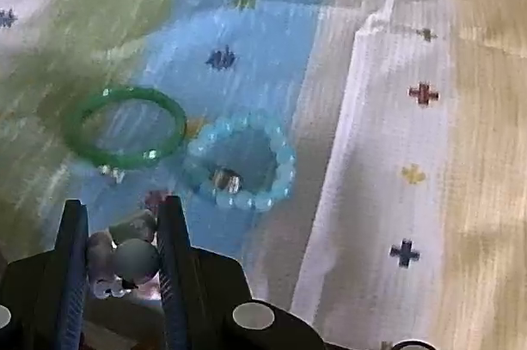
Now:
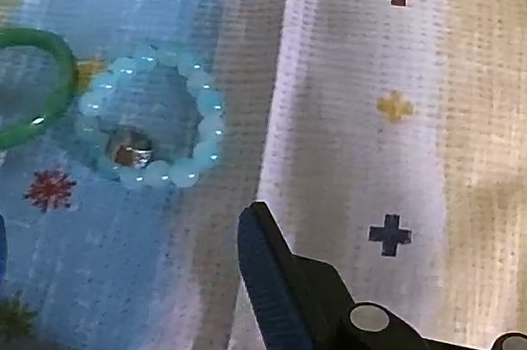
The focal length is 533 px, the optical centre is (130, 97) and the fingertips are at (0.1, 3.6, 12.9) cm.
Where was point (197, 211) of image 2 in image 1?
[270, 228]
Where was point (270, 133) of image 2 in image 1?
[326, 181]
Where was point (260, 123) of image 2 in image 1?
[319, 174]
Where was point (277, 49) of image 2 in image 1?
[335, 126]
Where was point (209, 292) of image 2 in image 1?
[274, 286]
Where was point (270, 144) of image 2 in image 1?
[325, 188]
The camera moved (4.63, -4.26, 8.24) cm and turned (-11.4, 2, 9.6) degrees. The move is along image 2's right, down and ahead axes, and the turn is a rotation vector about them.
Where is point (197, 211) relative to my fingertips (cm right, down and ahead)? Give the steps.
Same point in image 1: (270, 228)
Lens distortion: small
Corrected for the turn = (270, 228) rotated by (11.4, -2, -9.6) degrees = (258, 97)
Parallax in y = 97 - 211 = -114 px
Pixels from centre = 97 - 97 = 0 px
Depth = (focal length * move down - pixels from centre * move ahead) / parallax = (533 * (-4.26) - 0 * 8.24) / (-114) = (-2270.58 - 0) / (-114) = -2270.58 / (-114) = 19.9 cm
Right of the camera ≈ 2.6 cm
Down from the camera ≈ 4.4 cm
From the fingertips = (right, down, depth) - fingertips = (2.6, 4.4, 19.9) - (0.1, 3.6, 12.9) = (2.5, 0.8, 7.0) cm
Between the fingers? no
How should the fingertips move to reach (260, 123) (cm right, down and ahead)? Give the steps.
Same point in image 1: (319, 174)
Lens distortion: large, but it has little effect on this depth
Corrected for the turn = (319, 174) rotated by (11.4, -2, -9.6) degrees = (299, 37)
Parallax in y = 37 - 123 = -86 px
Pixels from centre = 37 - 97 = -60 px
Depth = (focal length * move down - pixels from centre * move ahead) / parallax = (533 * (-4.26) - (-60) * 8.24) / (-86) = (-2270.58 - (-494.4)) / (-86) = -1776.18 / (-86) = 20.7 cm
Right of the camera = (x - centre x) * depth / focal length = (260 - 130) * 20.7 / 533 = 5.0 cm
Down from the camera = (y - centre y) * depth / focal length = (123 - 97) * 20.7 / 533 = 1.0 cm
From the fingertips = (right, down, depth) - fingertips = (5.0, 1.0, 20.7) - (0.1, 3.6, 12.9) = (4.9, -2.6, 7.8) cm
Between the fingers? no
